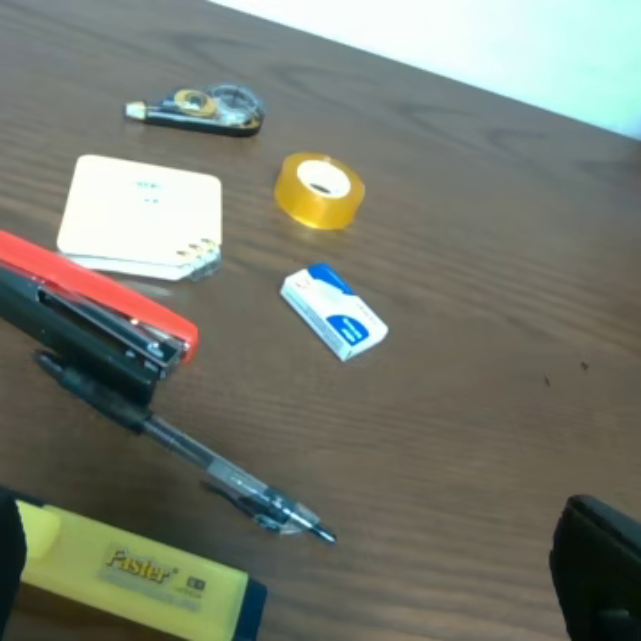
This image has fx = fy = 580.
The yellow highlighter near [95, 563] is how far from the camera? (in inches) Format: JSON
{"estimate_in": 7.5}

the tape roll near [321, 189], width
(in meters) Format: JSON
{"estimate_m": 0.053}

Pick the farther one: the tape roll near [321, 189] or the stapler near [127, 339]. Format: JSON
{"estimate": "tape roll"}

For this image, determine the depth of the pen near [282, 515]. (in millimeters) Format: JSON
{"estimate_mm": 227}

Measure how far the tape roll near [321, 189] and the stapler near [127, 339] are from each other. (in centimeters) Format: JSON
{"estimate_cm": 17.1}

